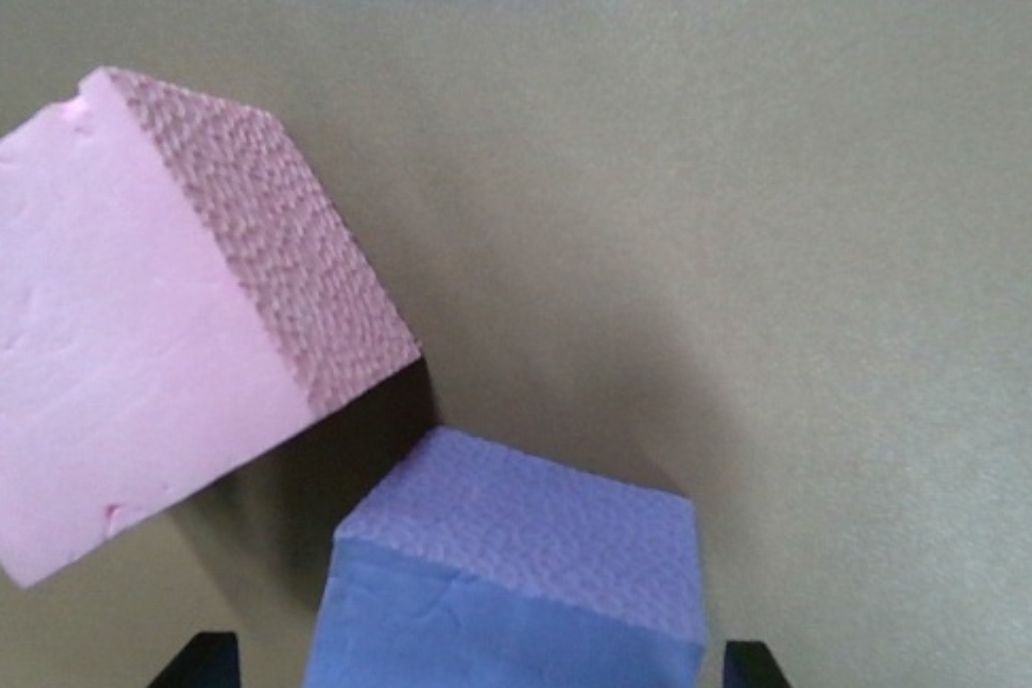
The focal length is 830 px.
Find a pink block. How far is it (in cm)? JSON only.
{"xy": [134, 298], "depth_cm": 12.2}
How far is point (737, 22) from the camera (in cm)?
15.9
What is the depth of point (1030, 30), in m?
0.152
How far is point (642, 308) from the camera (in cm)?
17.1
